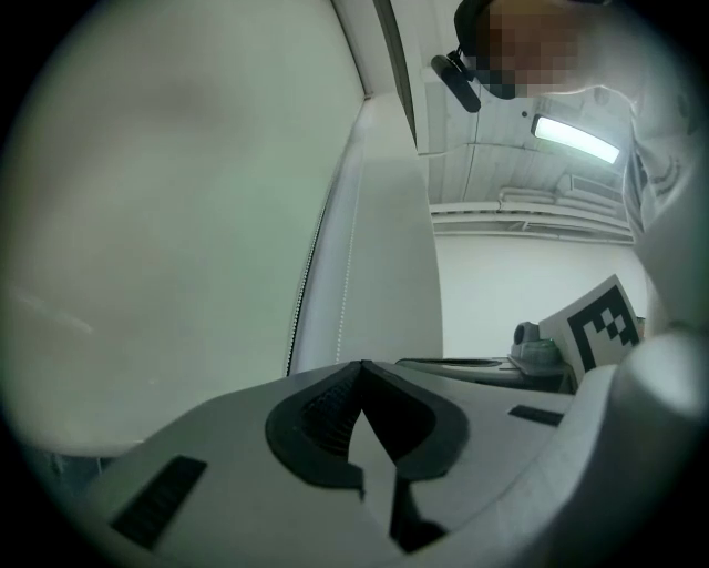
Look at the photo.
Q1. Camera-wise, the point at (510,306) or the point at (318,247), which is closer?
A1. point at (318,247)

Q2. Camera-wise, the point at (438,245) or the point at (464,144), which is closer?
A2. point at (464,144)

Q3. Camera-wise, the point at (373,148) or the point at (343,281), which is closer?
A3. point at (343,281)

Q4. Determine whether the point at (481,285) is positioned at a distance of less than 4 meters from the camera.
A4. yes

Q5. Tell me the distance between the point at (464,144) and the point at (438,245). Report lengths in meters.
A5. 1.142

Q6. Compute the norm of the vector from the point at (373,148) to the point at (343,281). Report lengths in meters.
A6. 0.435

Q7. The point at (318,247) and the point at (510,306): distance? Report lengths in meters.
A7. 2.009

